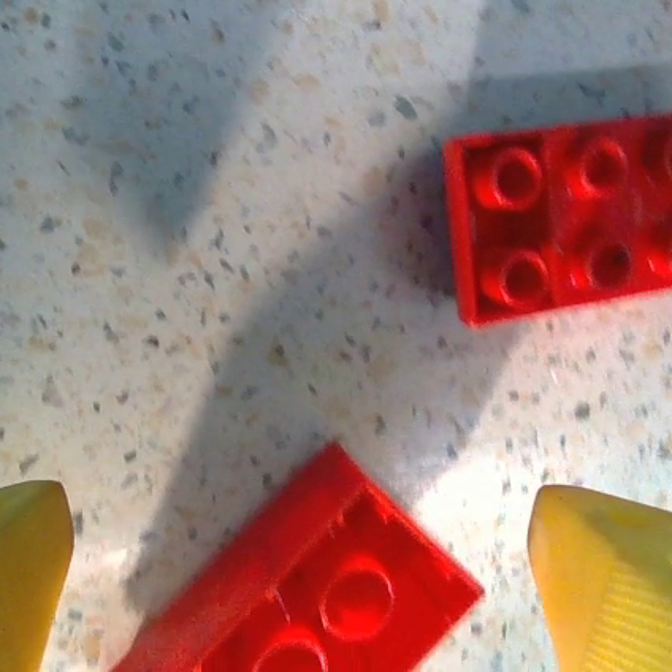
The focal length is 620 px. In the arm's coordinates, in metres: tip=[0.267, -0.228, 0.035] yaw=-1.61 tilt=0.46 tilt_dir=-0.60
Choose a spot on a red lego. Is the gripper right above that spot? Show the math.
Red lego: at (330, 590)
Going straight down, the gripper lands at: (266, 459)
Error right in the picture ≈ 0.008 m
Error up in the picture ≈ -0.018 m
Picture right, in the arm's axes = (cos(yaw), sin(yaw)) = (cos(-1.61), sin(-1.61)) = (-0.039, -0.999)
Picture up, in the arm's axes = (-sin(yaw), cos(yaw)) = (0.999, -0.039)
Move = error right · picture right + error up · picture up = 0.008 · (-0.039, -0.999) + (-0.018) · (0.999, -0.039) = (-0.018, -0.007) m
Target = tip + move = (0.267, -0.228) + (-0.018, -0.007) = (0.249, -0.235) m
Length of the move = √((-0.018)² + (-0.007)²) = 0.019 m
Lined up (within 0.02 m)? 0.019 < 0.02, so yes
